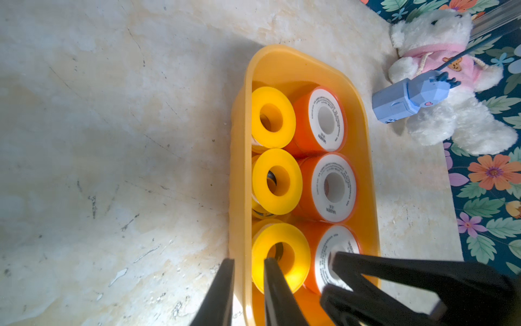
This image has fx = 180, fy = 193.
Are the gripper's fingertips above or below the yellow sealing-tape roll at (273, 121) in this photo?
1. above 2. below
2
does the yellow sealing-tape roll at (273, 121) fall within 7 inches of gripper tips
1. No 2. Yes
2
